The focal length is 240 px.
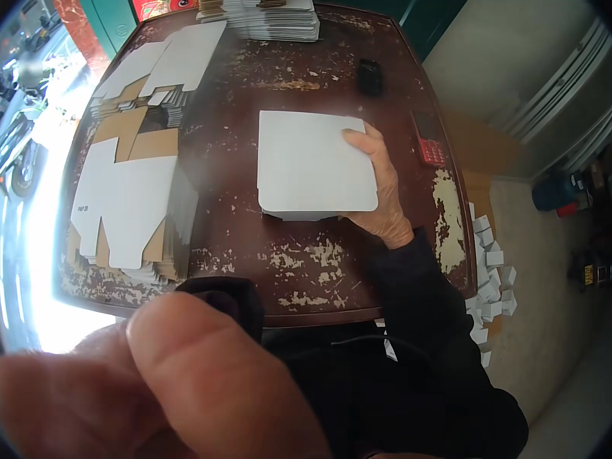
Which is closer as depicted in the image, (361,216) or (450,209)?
(361,216)

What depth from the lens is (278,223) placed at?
0.354m

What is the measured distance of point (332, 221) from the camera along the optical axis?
364mm

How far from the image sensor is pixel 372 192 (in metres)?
0.221

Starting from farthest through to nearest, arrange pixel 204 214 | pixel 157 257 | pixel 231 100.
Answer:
pixel 231 100, pixel 204 214, pixel 157 257

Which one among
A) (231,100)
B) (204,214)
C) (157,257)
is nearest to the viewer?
(157,257)

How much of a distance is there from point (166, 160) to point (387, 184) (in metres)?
0.259

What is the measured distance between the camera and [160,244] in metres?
0.229

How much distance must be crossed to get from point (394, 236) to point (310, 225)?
0.439ft

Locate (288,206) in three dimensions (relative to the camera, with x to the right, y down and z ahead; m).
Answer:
(-0.015, -0.020, 0.202)

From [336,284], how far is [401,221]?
14.0 cm

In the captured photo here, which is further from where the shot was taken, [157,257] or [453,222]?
[453,222]

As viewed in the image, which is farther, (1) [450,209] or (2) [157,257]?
(1) [450,209]

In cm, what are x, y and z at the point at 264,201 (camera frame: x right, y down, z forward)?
(-3.5, -2.3, 19.8)

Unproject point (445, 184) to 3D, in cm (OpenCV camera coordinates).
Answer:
(28.2, -9.1, 41.4)

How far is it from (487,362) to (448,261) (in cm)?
140.6

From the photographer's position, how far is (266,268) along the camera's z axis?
1.114 feet

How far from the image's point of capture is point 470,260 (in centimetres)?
37.9

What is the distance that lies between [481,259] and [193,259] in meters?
1.356

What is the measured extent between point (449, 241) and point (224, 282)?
39.9cm

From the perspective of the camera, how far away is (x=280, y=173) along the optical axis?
0.671 ft

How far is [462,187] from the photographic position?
0.403 metres

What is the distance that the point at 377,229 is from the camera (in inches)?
10.35
